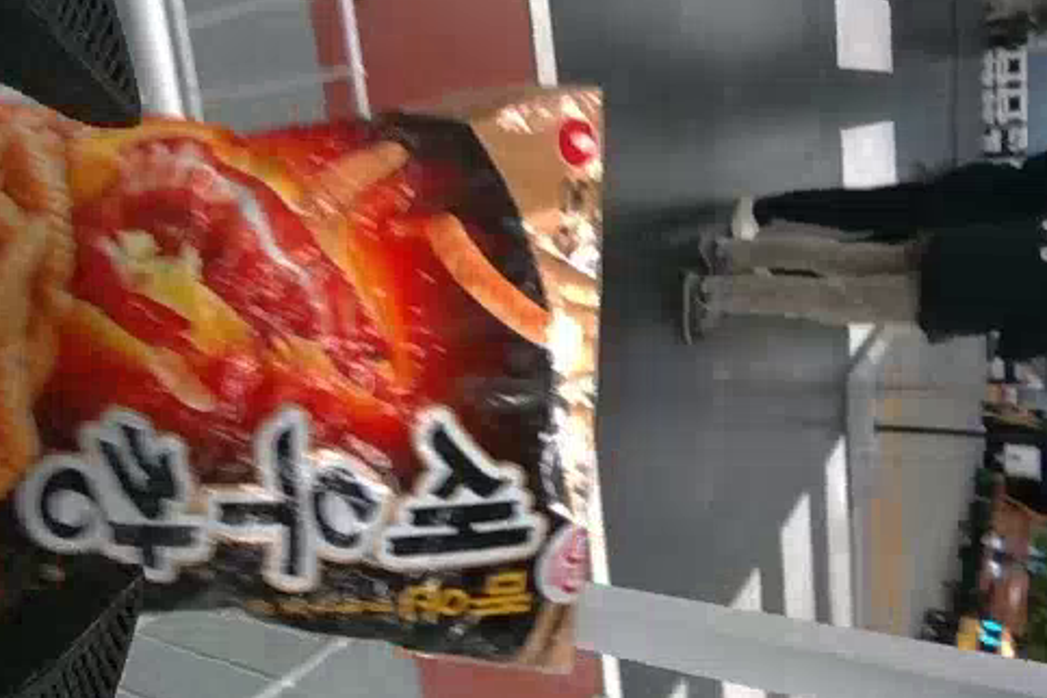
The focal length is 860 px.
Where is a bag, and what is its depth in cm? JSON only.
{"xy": [300, 347], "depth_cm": 21.6}
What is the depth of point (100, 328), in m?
0.216
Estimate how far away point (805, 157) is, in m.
4.215
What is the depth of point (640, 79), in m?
2.870
